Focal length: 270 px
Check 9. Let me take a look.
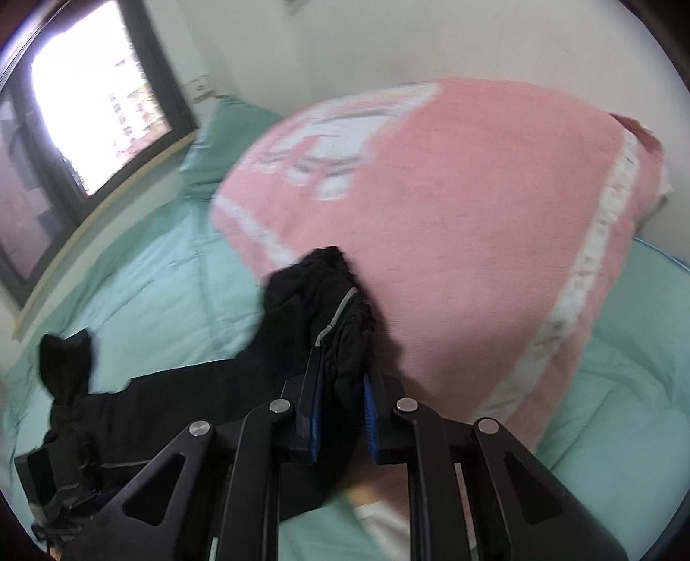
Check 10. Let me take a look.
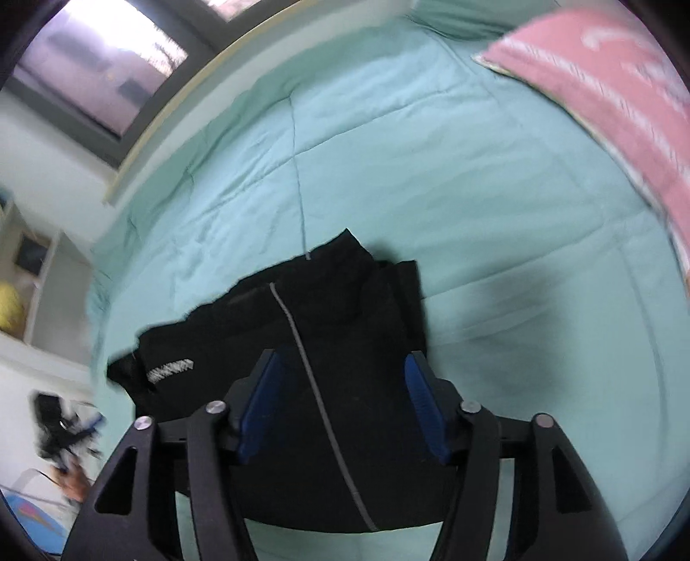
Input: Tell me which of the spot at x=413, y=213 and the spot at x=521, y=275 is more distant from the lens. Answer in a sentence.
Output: The spot at x=413, y=213 lies farther out.
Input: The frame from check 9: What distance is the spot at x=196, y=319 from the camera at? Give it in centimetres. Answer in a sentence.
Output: It's about 35.4 cm away.
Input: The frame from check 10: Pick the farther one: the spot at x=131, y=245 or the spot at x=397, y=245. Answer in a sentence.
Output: The spot at x=131, y=245 sits farther back.
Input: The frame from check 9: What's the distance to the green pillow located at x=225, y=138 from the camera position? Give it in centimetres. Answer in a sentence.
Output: That's 56.6 cm.
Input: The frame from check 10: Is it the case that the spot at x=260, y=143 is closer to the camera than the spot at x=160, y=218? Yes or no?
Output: Yes.
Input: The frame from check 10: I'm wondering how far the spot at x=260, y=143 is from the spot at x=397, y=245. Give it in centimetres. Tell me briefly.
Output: Just about 48.2 cm.
